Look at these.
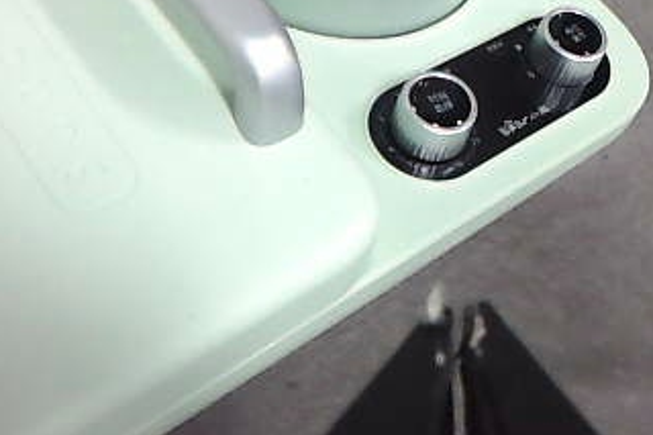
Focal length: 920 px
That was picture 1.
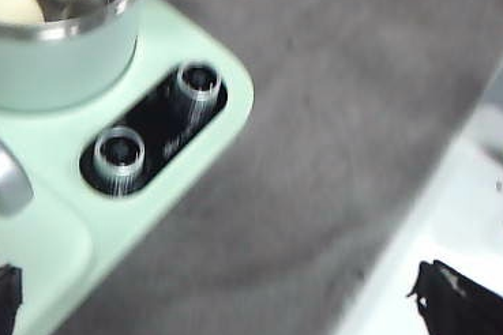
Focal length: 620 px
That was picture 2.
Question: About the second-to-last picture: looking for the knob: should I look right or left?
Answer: right

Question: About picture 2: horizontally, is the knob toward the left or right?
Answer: left

